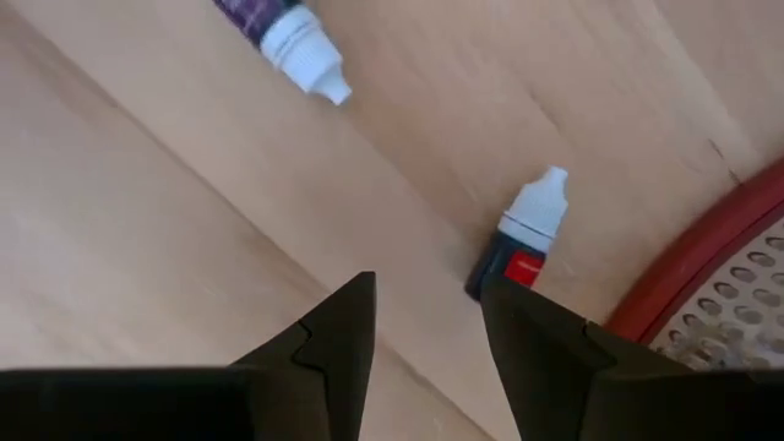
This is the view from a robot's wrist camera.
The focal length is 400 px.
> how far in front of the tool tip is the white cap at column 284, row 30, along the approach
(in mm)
24 millimeters ahead.
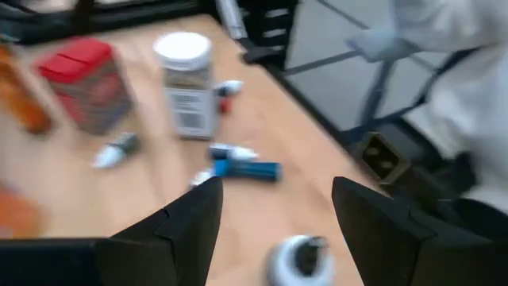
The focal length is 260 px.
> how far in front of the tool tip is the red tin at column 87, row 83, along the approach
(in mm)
155 millimeters ahead.
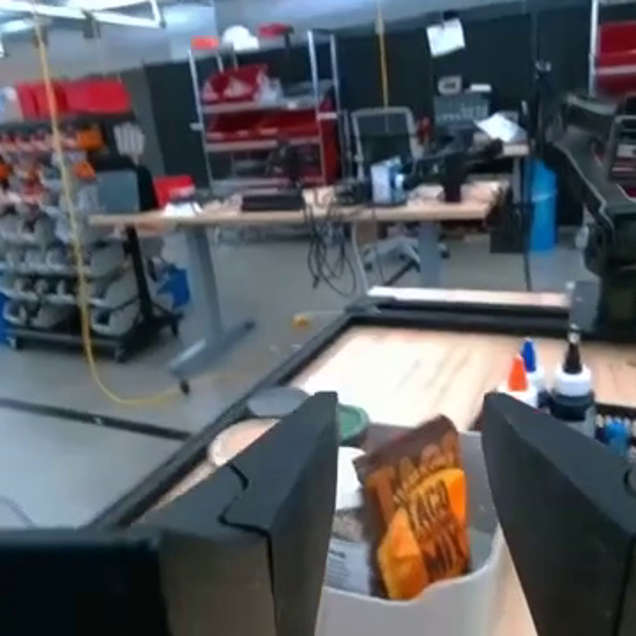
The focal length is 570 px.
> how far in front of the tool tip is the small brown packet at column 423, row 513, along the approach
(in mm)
174 millimeters ahead.
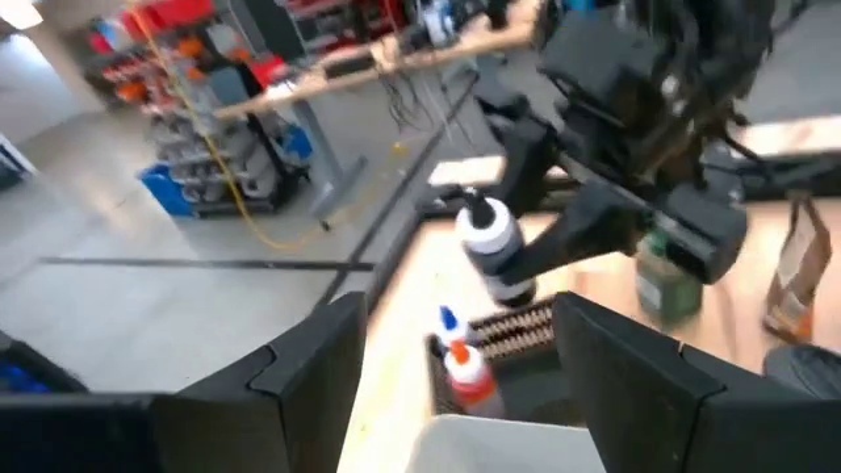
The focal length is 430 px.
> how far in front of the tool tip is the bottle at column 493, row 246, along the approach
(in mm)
132 millimeters ahead.
